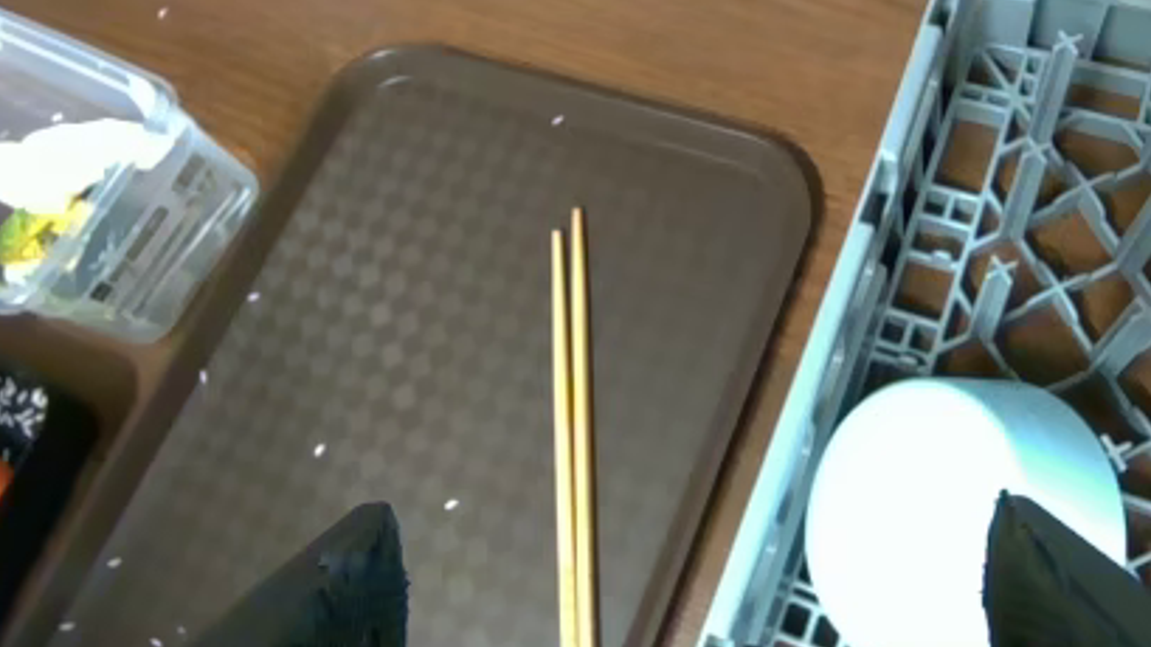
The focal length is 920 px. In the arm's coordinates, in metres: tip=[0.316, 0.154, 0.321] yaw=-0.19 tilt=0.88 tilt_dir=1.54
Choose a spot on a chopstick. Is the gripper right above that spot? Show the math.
Chopstick: at (558, 277)
Spot straight below the gripper: (841, 642)
Error right in the image: about -0.141 m
Error up in the image: about 0.176 m
Image right, in the arm's axes = (cos(yaw), sin(yaw)) = (cos(-0.19), sin(-0.19)) = (0.982, -0.189)
Image up, in the arm's axes = (-sin(yaw), cos(yaw)) = (0.189, 0.982)
Move = error right * image right + error up * image up = -0.141 * (0.982, -0.189) + 0.176 * (0.189, 0.982) = (-0.105, 0.199) m
New position = tip + move = (0.316, 0.154) + (-0.105, 0.199) = (0.211, 0.353) m
Distance to move = sqrt((-0.105)^2 + 0.199^2) = 0.225 m
Lined up (within 0.02 m)? 0.225 >= 0.02, so no
